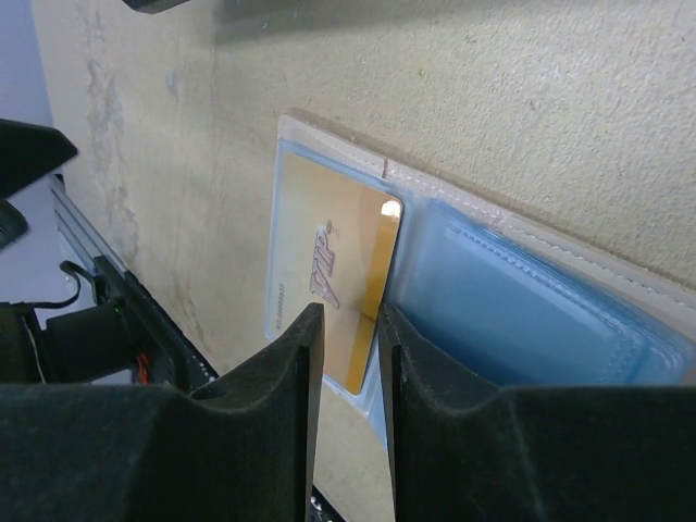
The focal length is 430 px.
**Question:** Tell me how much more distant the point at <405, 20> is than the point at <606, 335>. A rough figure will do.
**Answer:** Something like 2 cm.

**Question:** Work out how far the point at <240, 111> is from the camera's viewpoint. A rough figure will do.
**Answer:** I'd say 19 cm.

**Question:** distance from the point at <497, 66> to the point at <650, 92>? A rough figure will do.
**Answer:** About 4 cm apart.

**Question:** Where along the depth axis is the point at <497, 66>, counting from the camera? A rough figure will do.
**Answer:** I'd estimate 11 cm.

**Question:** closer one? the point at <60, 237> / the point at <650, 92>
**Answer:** The point at <650, 92> is nearer.

